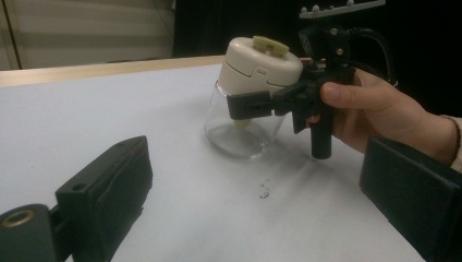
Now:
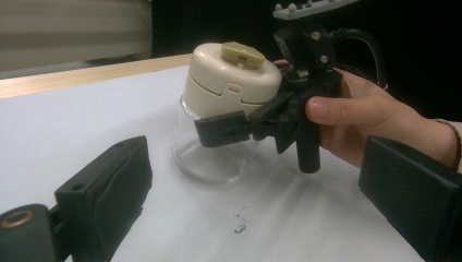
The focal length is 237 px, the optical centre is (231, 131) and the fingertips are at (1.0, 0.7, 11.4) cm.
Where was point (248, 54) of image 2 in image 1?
[275, 43]
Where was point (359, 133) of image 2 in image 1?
[367, 121]
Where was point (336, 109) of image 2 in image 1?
[346, 94]
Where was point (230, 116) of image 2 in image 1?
[257, 93]
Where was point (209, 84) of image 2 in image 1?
[241, 68]
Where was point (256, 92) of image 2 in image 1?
[280, 75]
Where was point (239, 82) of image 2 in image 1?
[266, 66]
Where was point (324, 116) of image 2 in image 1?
[335, 98]
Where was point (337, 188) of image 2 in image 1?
[346, 173]
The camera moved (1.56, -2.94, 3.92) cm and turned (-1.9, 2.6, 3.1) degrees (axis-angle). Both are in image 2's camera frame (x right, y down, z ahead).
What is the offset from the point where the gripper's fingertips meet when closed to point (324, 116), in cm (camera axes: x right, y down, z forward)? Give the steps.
Match in image 1: (335, 98)
Lens distortion: small
Corrected for the turn = (335, 98) rotated by (1.9, -2.6, -3.1) degrees = (321, 85)
Disparity in y = 85 - 116 = -31 px
Pixels from centre = 85 - 131 = -46 px
Depth = (focal length * move down - pixels from centre * move ahead) / disparity = (237 * (-2.94) - (-46) * 3.92) / (-31) = (-696.78 - (-180.32)) / (-31) = -516.46 / (-31) = 16.7 cm
Right of the camera = (x - centre x) * depth / focal length = (324 - 231) * 16.7 / 237 = 6.6 cm
Down from the camera = (y - centre y) * depth / focal length = (116 - 131) * 16.7 / 237 = -1.1 cm
Offset = (right, down, depth) - fingertips = (6.6, -1.1, 16.7) - (1.0, 0.7, 11.4) = (5.6, -1.8, 5.3) cm
Is that point where the fingertips would close? no
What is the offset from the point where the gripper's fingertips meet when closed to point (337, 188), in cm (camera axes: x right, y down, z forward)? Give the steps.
Match in image 1: (346, 173)
Lens distortion: small
Corrected for the turn = (346, 173) rotated by (1.9, -2.6, -3.1) degrees = (334, 158)
Disparity in y = 158 - 188 = -30 px
Pixels from centre = 158 - 131 = 27 px
Depth = (focal length * move down - pixels from centre * move ahead) / disparity = (237 * (-2.94) - 27 * 3.92) / (-30) = (-696.78 - 105.84) / (-30) = -802.62 / (-30) = 26.8 cm
Right of the camera = (x - centre x) * depth / focal length = (337 - 231) * 26.8 / 237 = 12.0 cm
Down from the camera = (y - centre y) * depth / focal length = (188 - 131) * 26.8 / 237 = 6.4 cm
Offset = (right, down, depth) - fingertips = (12.0, 6.4, 26.8) - (1.0, 0.7, 11.4) = (11.0, 5.7, 15.4) cm
Is that point where the fingertips would close? no
